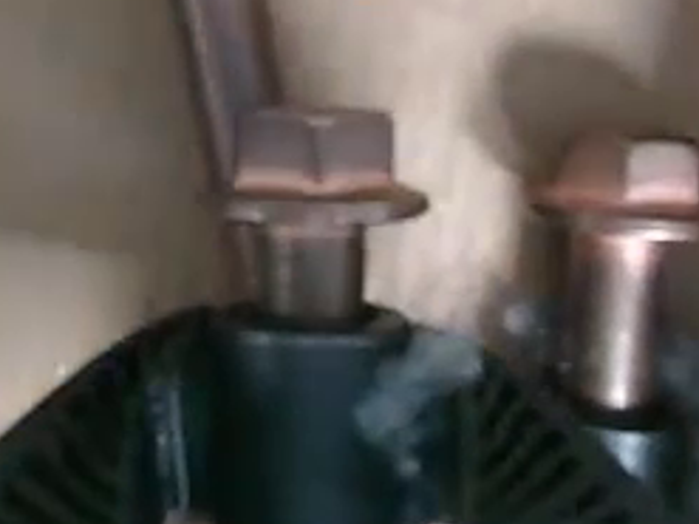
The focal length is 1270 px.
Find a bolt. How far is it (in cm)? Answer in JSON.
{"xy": [626, 199], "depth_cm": 12.5}
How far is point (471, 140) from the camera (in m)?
0.137
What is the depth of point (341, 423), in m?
0.110
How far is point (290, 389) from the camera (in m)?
0.109
